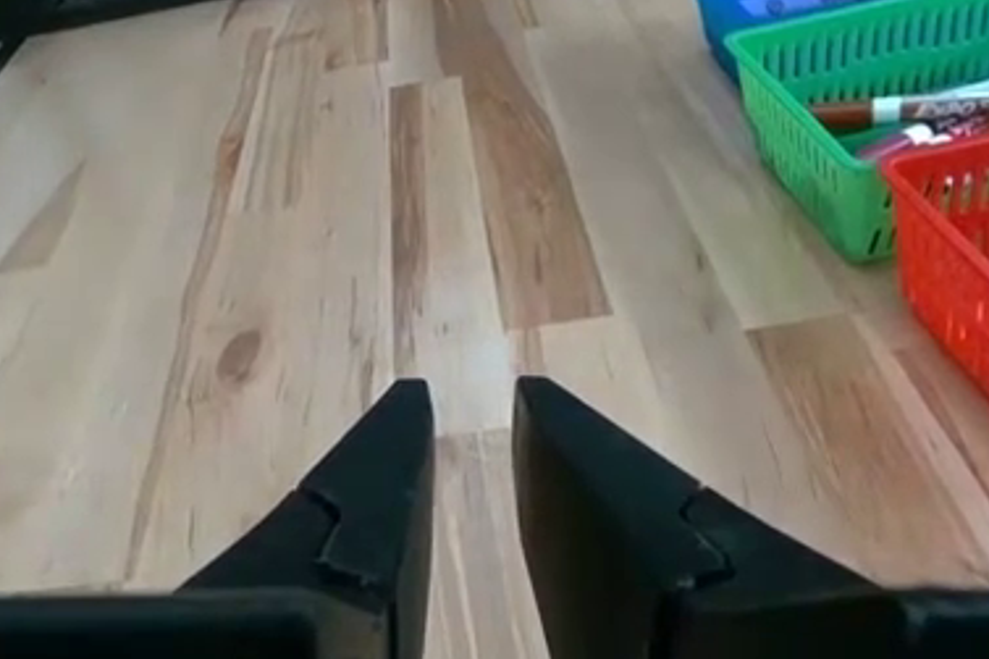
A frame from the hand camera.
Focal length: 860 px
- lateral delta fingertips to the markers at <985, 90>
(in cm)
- Right: 23.2cm
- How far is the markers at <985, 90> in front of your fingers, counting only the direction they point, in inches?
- 10.3in
